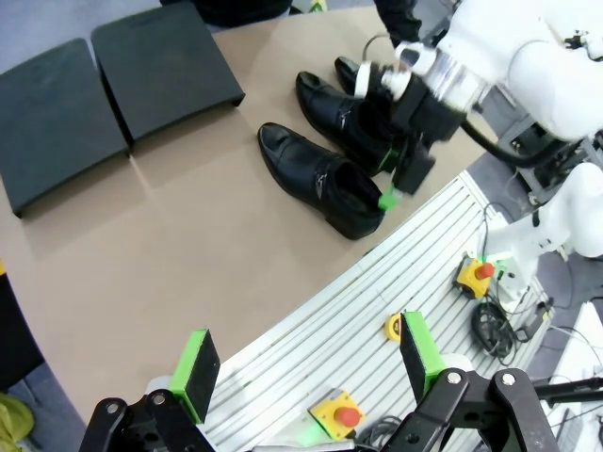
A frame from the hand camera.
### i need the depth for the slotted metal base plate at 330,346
Somewhere near 67.0 centimetres.

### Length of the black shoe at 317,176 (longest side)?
Around 27.1 centimetres, longest side.

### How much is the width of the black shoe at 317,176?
The black shoe at 317,176: about 9.5 centimetres.

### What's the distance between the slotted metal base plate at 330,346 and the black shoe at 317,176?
Close to 34.5 centimetres.

